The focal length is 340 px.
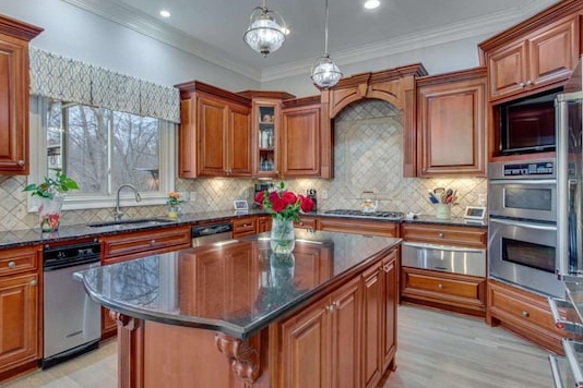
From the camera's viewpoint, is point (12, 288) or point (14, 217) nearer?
point (12, 288)

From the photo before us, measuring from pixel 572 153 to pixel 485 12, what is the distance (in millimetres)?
3111

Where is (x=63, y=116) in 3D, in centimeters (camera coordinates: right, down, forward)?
(-221, -76, 321)

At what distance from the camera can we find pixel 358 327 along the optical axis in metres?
1.84

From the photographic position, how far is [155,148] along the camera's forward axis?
4.09 metres

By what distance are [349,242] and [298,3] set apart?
2.63 metres

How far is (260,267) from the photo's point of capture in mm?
1683

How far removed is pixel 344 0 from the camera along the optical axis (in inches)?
135

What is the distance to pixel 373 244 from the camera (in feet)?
7.41

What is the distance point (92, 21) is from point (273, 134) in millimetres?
2548

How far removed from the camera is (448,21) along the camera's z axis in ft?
12.9

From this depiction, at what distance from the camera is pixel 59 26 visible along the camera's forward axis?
3.07 metres

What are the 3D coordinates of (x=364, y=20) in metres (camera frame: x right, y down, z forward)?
(0.84, -2.03, 3.88)

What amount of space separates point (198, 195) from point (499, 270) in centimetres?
353

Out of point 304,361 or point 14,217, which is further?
point 14,217

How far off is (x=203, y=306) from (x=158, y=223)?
2.44 m

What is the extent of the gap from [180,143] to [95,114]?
101 centimetres

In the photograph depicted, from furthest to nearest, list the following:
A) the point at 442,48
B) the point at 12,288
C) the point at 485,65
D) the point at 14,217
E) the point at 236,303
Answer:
the point at 442,48 → the point at 485,65 → the point at 14,217 → the point at 12,288 → the point at 236,303

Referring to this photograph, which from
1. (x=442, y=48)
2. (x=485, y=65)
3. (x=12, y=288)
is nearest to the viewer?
(x=12, y=288)

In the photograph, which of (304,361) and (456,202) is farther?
(456,202)

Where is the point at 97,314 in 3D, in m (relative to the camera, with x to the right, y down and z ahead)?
(-1.59, 0.99, 2.75)

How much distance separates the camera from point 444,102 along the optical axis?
3765mm

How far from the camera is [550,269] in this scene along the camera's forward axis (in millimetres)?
2752
